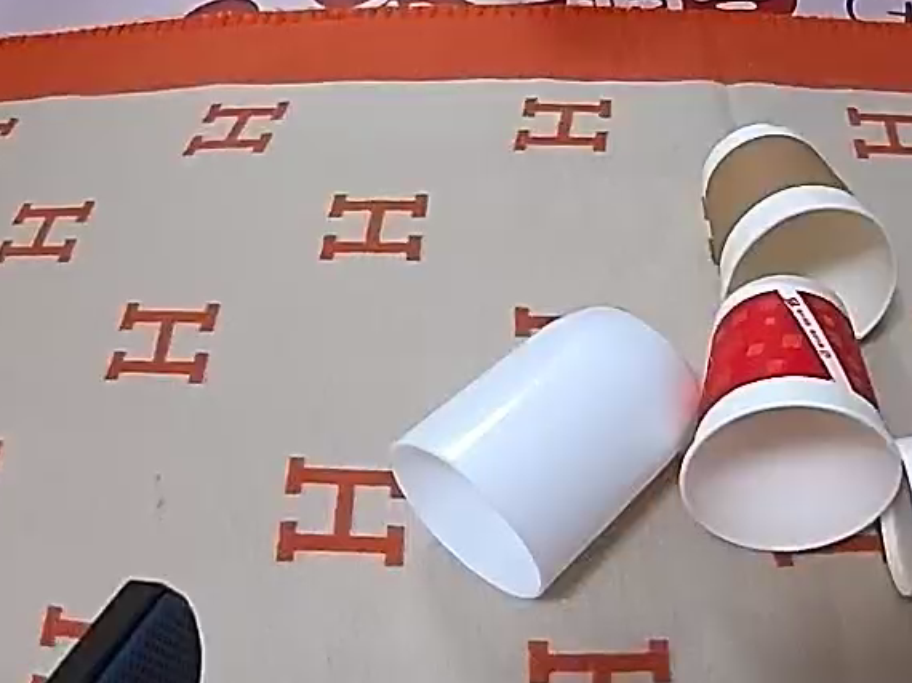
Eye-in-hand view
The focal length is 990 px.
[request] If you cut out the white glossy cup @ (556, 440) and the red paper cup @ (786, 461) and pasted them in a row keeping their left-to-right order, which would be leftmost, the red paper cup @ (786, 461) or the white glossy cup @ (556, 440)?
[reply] The white glossy cup
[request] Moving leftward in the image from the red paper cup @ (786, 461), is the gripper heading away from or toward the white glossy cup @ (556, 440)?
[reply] Toward
